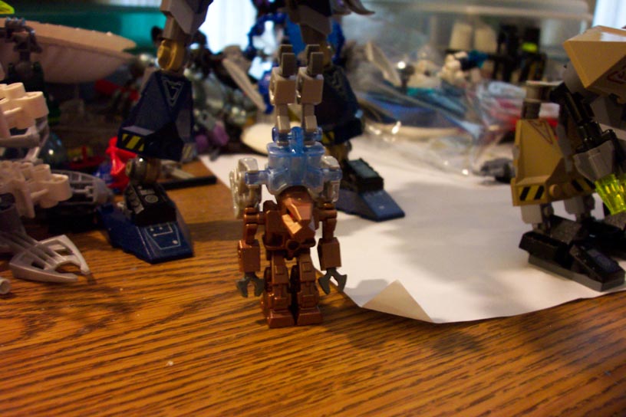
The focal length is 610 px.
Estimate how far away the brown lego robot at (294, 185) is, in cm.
19.2
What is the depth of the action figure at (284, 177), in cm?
19.2
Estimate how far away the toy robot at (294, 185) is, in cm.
19.2
